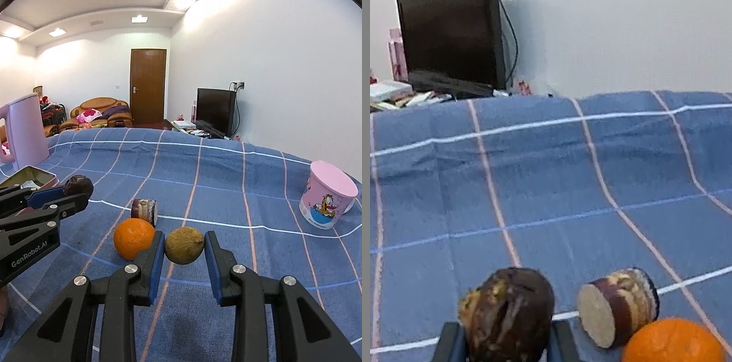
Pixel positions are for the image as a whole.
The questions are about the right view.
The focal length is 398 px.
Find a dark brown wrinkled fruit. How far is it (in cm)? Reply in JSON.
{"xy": [510, 333], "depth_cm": 10.7}
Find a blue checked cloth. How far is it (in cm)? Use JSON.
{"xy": [451, 205], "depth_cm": 30.0}
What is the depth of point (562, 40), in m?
1.34
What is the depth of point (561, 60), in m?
1.38
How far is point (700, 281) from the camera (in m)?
0.22
